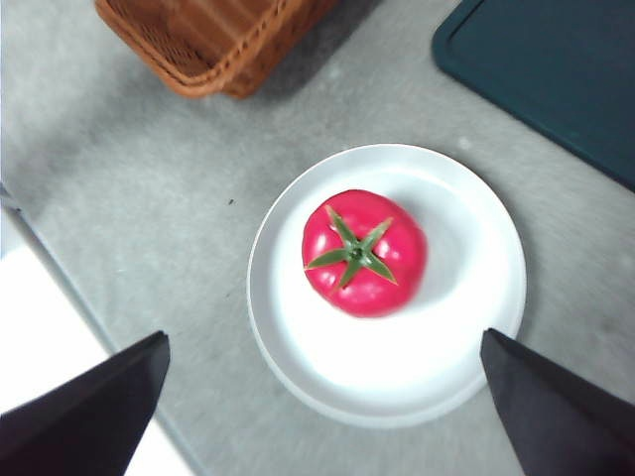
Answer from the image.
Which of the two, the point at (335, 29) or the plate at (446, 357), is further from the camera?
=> the point at (335, 29)
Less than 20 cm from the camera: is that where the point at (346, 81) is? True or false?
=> false
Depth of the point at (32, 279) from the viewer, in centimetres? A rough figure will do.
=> 42 cm
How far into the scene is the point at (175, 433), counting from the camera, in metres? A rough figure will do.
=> 0.34 m
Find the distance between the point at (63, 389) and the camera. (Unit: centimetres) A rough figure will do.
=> 9 cm
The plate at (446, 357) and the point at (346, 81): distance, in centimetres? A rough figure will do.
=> 23 cm
